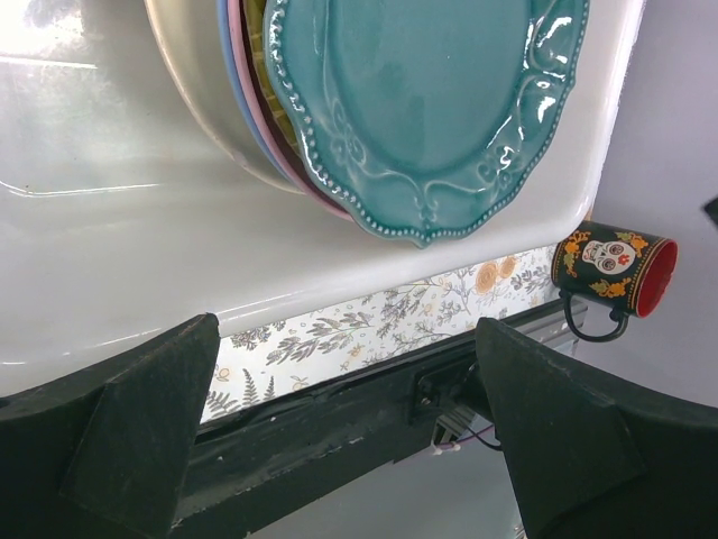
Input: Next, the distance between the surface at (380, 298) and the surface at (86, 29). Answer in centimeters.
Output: Around 28.7 centimeters.
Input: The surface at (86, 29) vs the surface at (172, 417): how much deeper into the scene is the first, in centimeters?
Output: About 10.0 centimeters.
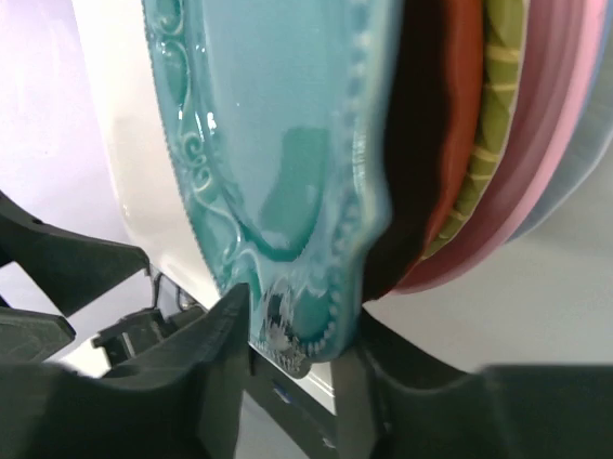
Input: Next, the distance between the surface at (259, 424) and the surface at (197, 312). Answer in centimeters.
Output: Around 17.2 centimeters.
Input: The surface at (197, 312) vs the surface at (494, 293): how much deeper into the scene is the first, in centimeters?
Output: About 33.8 centimeters.
